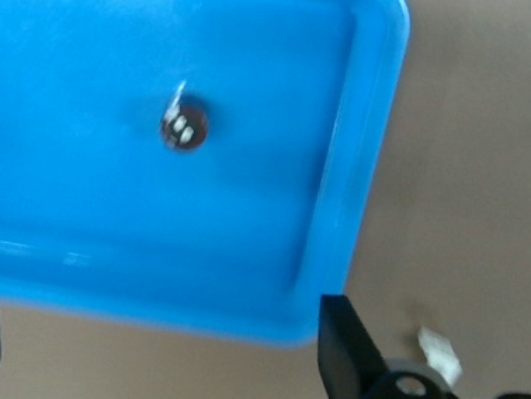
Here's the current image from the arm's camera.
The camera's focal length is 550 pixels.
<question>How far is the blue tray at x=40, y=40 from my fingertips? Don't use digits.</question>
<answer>Ten inches.</answer>
